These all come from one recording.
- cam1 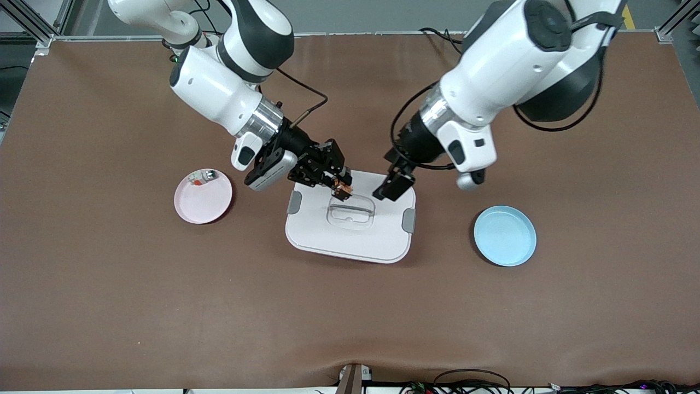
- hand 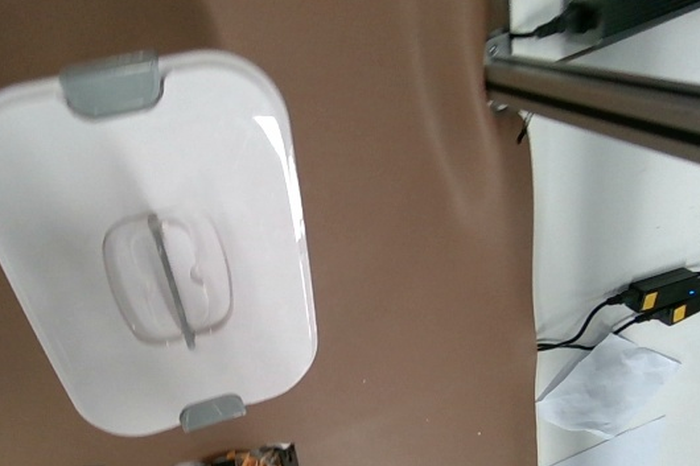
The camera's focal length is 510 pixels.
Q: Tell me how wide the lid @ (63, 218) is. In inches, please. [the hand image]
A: 9.5
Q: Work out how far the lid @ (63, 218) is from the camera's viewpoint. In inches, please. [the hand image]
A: 14.9
